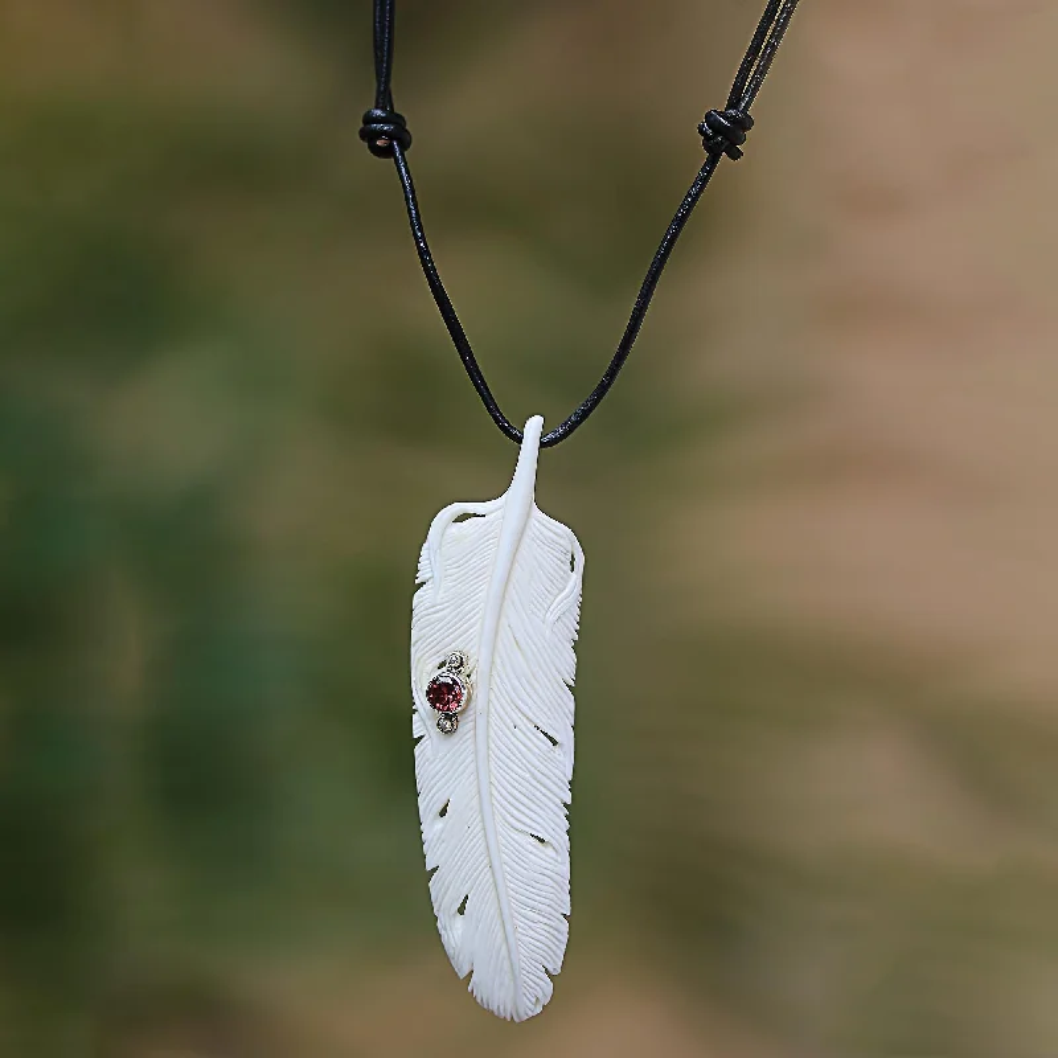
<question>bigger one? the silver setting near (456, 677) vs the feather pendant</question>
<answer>the feather pendant</answer>
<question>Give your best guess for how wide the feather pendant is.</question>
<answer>1.9 cm</answer>
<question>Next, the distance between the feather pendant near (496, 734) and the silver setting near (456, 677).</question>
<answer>0.8 cm</answer>
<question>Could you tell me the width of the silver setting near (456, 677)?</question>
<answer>0.6 cm</answer>
